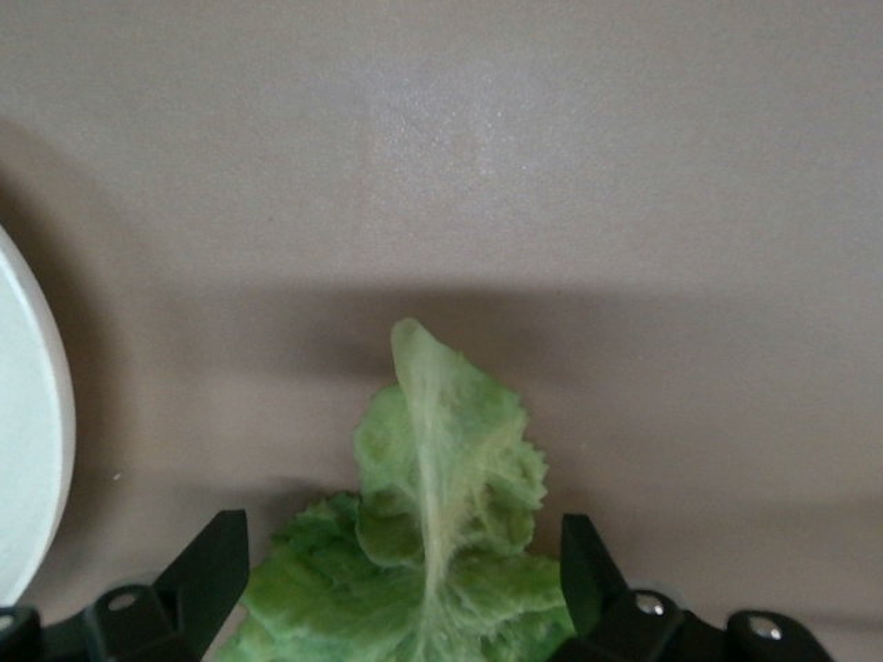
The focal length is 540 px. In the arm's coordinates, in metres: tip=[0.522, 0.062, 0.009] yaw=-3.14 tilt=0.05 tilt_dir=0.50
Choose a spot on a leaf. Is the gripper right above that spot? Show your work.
Leaf: pixel (442, 524)
Where the gripper would land: (410, 522)
Error right in the image: about 0.010 m
Error up in the image: about 0.002 m
Image right, in the arm's axes = (cos(yaw), sin(yaw)) = (cos(-3.14), sin(-3.14)) = (-1.000, -0.002)
Image up, in the arm's axes = (-sin(yaw), cos(yaw)) = (0.002, -1.000)
Move = error right * image right + error up * image up = 0.010 * (-1.000, -0.002) + 0.002 * (0.002, -1.000) = (-0.010, -0.002) m
Target = tip + move = (0.522, 0.062) + (-0.010, -0.002) = (0.512, 0.060) m
Distance to move = sqrt((-0.010)^2 + (-0.002)^2) = 0.010 m
Lined up (within 0.02 m)? 0.010 < 0.02, so yes
